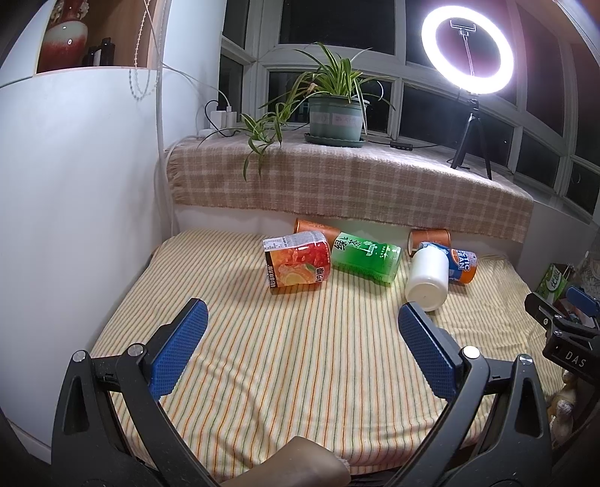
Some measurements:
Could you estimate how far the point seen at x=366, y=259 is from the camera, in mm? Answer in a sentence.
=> The range from the camera to the point seen at x=366, y=259 is 379 mm.
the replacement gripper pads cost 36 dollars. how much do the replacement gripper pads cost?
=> 36 dollars
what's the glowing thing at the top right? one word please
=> light
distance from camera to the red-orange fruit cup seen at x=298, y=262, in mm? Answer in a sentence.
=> The camera is separated from the red-orange fruit cup seen at x=298, y=262 by 337 mm.
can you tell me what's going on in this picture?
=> a gripper with blue pads reaches toward several containers lying on a cloth-covered surface, with a window ledge behind them.
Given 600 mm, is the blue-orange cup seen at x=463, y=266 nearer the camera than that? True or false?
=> True.
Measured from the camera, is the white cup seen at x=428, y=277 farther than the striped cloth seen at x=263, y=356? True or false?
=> True.
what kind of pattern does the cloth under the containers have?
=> it has thin colored stripes on a pale background.
